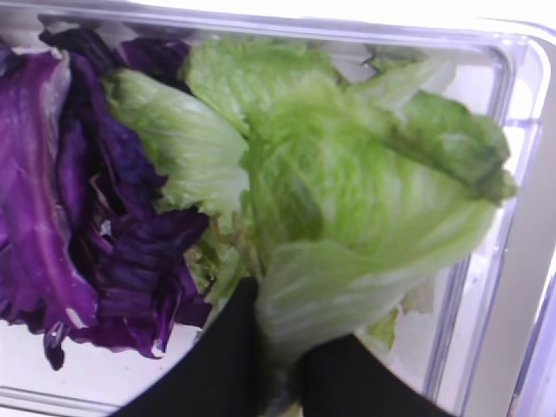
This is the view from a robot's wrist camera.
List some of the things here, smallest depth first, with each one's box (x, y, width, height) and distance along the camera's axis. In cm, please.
purple cabbage: [115, 37, 76, 57], 14.4 cm
clear plastic container: [0, 0, 555, 417], 18.1 cm

